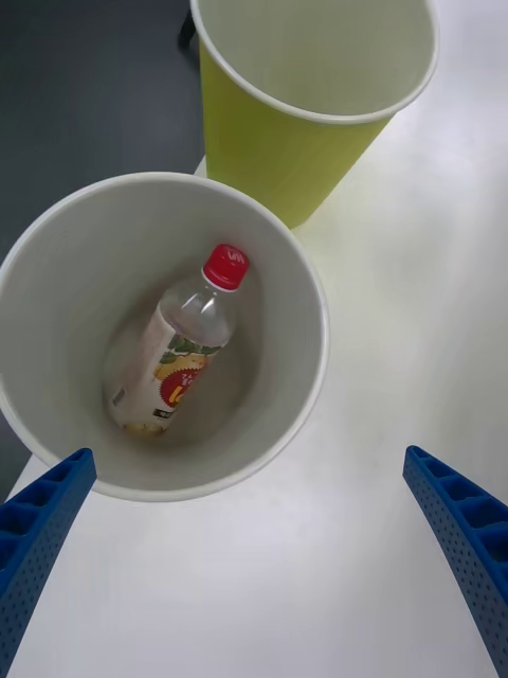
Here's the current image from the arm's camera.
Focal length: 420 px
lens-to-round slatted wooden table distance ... No round slatted wooden table visible
far object the plastic bottle vs the surface at (x=339, y=558) ... The surface at (x=339, y=558)
camera proximity the surface at (x=97, y=406) vs the surface at (x=67, y=83) ... The surface at (x=97, y=406)
farther target (the surface at (x=389, y=455), the surface at (x=82, y=341)) ... The surface at (x=389, y=455)
